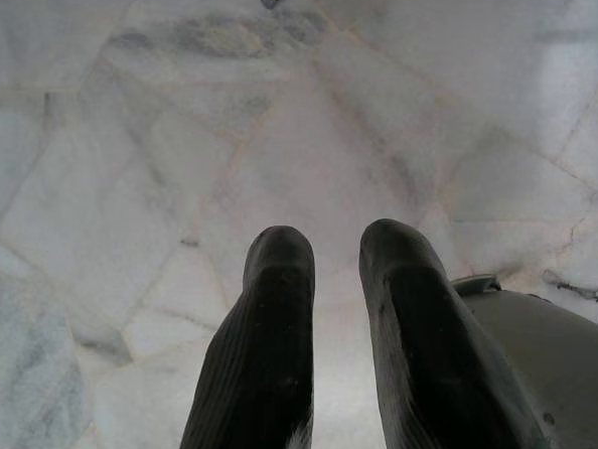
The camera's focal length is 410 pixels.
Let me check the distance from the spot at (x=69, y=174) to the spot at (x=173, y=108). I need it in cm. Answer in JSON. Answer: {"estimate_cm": 24.9}
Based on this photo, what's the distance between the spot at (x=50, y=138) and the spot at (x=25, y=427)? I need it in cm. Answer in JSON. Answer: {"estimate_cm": 56.1}
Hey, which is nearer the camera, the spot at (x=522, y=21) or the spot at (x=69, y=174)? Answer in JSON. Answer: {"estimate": "spot at (x=522, y=21)"}
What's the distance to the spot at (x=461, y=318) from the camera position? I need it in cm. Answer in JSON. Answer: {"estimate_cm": 6.5}
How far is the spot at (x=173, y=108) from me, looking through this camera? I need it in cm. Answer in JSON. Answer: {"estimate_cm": 73.7}
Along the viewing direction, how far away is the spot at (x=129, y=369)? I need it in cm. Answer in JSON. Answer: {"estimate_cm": 74.3}
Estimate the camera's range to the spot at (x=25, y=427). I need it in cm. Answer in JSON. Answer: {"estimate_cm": 78.0}
